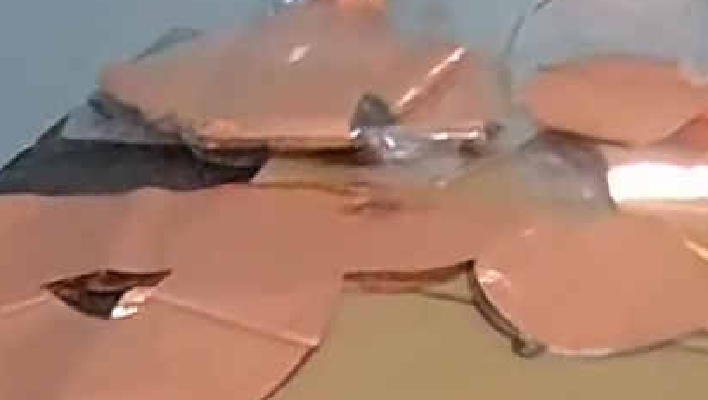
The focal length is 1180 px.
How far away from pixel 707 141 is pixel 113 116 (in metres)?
0.425

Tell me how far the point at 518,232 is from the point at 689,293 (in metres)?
0.171

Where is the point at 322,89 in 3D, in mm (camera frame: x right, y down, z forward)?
(-22, -79, 847)

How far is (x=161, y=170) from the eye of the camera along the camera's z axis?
81.6 cm

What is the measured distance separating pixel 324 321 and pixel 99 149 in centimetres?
27.1

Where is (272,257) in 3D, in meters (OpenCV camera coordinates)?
(-0.048, 0.034, 0.696)

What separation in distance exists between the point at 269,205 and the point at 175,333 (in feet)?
0.514

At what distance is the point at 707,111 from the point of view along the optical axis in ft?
2.793

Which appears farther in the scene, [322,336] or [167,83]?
[167,83]

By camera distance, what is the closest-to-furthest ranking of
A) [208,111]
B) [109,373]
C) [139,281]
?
1. [109,373]
2. [139,281]
3. [208,111]

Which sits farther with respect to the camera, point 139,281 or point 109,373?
point 139,281

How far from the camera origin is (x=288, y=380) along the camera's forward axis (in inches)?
23.40

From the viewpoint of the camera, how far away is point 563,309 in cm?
87.7

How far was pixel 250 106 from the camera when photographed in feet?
2.770

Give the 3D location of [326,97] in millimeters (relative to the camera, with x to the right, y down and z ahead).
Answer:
(-20, -72, 841)

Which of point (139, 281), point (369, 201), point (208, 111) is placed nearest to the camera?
point (139, 281)

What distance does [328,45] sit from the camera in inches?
34.42

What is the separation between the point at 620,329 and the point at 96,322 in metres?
0.416

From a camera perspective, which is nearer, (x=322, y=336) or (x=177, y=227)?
(x=322, y=336)

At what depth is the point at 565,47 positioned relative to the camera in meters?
0.978

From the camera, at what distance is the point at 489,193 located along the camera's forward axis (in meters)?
0.769

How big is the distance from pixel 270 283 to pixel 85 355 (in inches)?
4.54

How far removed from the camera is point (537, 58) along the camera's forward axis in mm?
990
